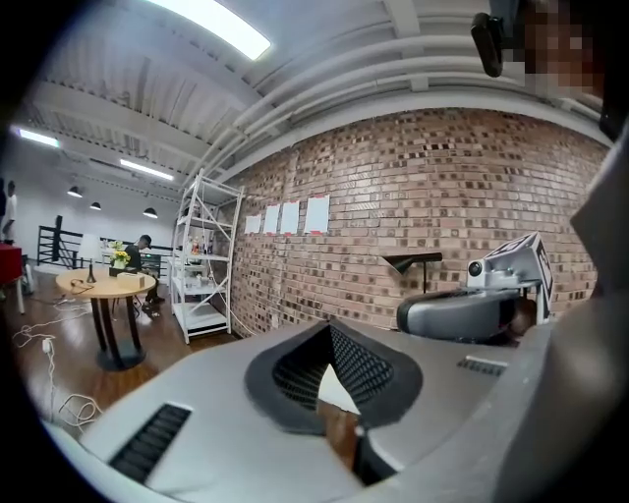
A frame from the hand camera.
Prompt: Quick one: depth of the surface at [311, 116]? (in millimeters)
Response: about 1383 mm

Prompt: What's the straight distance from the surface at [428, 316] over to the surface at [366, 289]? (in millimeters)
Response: about 870 mm

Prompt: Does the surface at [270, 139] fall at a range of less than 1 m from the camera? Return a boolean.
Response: false

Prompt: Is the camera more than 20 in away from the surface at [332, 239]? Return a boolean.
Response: true

